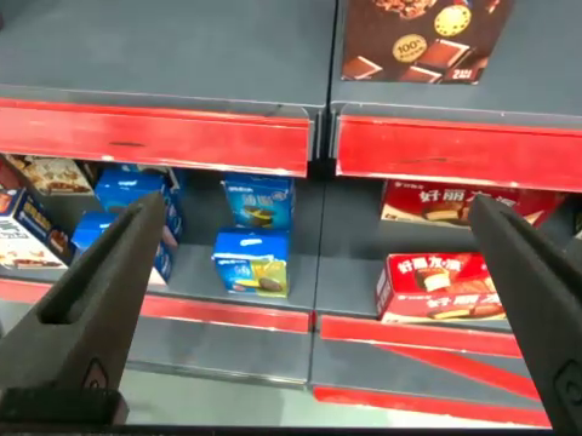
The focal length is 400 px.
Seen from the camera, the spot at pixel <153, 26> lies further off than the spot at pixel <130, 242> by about eight inches.
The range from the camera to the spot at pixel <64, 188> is twenty-seven inches.
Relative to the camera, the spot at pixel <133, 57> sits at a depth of eleven inches.
